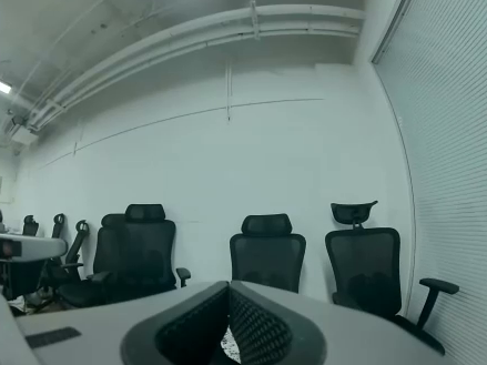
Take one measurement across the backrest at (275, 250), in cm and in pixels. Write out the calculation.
Real size ~ 50.6 cm
Edge pixels: (229, 242), (303, 255)
Size in pixels = sqrt((303 - 229)**2 + (255 - 242)**2) = 75 px
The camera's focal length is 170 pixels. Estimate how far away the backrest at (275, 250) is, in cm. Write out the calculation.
Distance from the camera = focal length * real size / size in pixels = 170 * 50.6 / 75 = 114.7 cm
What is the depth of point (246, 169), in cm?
135.3
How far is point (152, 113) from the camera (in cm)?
163.6
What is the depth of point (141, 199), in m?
1.537
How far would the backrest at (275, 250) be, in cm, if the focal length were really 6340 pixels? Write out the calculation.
Distance from the camera = focal length * real size / size in pixels = 6340 * 50.6 / 75 = 4277.4 cm
